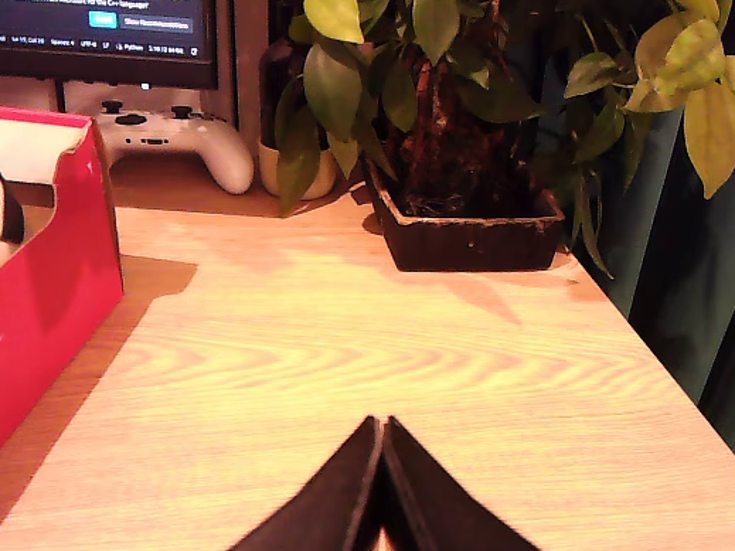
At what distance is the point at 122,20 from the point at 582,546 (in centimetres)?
38.5

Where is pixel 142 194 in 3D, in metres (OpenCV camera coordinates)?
(-0.184, -0.066, 0.533)

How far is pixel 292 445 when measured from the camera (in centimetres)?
30.6

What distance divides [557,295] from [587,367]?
8.0cm

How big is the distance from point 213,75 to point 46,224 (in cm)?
15.8

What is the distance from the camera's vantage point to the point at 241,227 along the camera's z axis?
19.61 inches

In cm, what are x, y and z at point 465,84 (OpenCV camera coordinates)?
(6.1, -12.0, 41.0)

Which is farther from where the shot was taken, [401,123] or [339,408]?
[401,123]

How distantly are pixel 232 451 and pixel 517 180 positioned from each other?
0.291m

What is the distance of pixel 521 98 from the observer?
1.374 ft

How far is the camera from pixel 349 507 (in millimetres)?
91

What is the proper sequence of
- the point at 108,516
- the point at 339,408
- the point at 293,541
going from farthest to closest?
1. the point at 339,408
2. the point at 108,516
3. the point at 293,541

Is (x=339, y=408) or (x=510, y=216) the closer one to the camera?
(x=339, y=408)

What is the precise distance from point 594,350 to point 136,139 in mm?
423

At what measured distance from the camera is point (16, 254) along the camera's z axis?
28.4cm

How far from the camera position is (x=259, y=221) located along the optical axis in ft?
1.666

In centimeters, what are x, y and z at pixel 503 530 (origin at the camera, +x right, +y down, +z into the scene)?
(1.8, 3.4, 8.5)

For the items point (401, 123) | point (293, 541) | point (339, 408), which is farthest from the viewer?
point (401, 123)

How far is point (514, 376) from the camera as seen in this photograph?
0.365m

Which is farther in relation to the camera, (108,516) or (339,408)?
(339,408)

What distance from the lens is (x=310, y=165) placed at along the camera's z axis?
0.517m

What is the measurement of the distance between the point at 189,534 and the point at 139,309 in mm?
172

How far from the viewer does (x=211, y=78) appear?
1.367 ft
